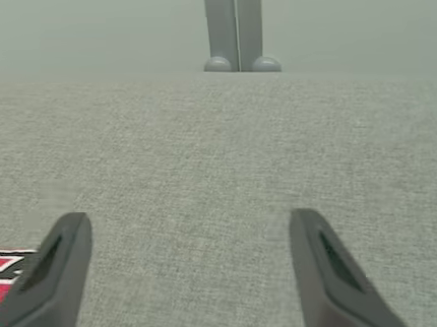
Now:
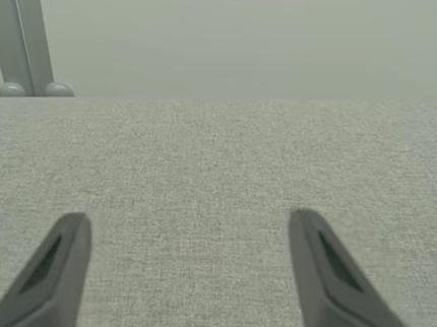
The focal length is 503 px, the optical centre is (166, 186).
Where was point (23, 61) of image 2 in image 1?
[232, 34]
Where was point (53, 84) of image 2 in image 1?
[261, 59]
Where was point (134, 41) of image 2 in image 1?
[361, 11]
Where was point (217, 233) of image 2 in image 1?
out of view
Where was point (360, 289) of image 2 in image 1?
on the gripper
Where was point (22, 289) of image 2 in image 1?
on the gripper
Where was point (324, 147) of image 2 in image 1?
out of view
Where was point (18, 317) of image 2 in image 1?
on the gripper
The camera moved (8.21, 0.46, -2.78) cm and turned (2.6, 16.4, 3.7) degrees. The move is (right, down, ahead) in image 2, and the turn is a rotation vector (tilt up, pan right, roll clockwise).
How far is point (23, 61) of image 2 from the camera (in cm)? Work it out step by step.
Same point in image 1: (232, 34)
Lens distortion: small
With the camera's turn undone = (232, 34) rotated by (-2.6, -16.4, -3.7) degrees = (78, 59)
Shift in x = 78 - 23 = 55 px
Pixels from centre = 78 - 166 = -88 px
Depth = (focal length * move right - pixels from centre * move ahead) / shift = (503 * 8.21 - (-88) * (-2.78)) / 55 = (4129.63 - 244.64) / 55 = 3884.99 / 55 = 70.6 cm
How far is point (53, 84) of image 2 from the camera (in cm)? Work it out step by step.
Same point in image 1: (261, 59)
Lens distortion: small
With the camera's turn undone = (261, 59) rotated by (-2.6, -16.4, -3.7) degrees = (108, 83)
Shift in x = 108 - 53 = 55 px
Pixels from centre = 108 - 166 = -58 px
Depth = (focal length * move right - pixels from centre * move ahead) / shift = (503 * 8.21 - (-58) * (-2.78)) / 55 = (4129.63 - 161.24) / 55 = 3968.39 / 55 = 72.2 cm
